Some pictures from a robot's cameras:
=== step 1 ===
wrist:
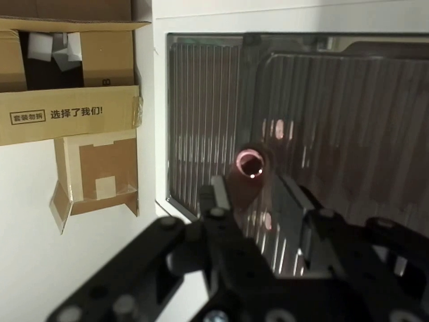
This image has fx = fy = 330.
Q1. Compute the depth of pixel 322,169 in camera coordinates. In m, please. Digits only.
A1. 0.232

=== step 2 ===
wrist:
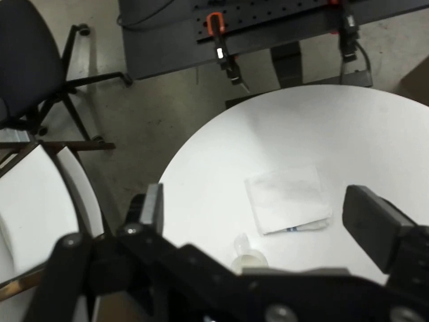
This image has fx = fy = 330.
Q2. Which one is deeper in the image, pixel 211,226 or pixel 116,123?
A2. pixel 116,123

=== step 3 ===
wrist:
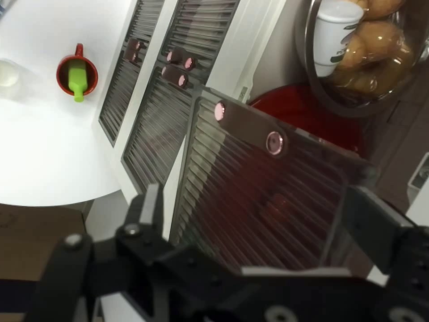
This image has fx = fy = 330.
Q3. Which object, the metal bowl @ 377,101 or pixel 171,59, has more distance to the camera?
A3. pixel 171,59

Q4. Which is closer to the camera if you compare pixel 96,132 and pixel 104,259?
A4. pixel 104,259

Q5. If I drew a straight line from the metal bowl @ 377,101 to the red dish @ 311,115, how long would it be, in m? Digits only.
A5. 0.078

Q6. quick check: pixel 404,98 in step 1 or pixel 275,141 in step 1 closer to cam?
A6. pixel 404,98 in step 1

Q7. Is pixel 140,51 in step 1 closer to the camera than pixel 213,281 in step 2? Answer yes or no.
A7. no

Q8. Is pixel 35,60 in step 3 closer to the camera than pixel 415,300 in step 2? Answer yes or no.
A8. no

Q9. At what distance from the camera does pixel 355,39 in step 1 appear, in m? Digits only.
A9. 0.198

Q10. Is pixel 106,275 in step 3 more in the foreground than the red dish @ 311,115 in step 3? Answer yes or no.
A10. yes

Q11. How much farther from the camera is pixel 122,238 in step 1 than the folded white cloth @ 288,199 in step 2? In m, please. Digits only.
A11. 0.888

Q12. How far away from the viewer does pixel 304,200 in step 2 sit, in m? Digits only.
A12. 0.852

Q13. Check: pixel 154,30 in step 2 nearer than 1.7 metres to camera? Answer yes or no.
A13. yes

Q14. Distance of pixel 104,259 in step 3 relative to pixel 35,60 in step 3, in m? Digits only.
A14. 0.808

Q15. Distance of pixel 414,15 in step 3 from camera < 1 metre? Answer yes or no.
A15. yes

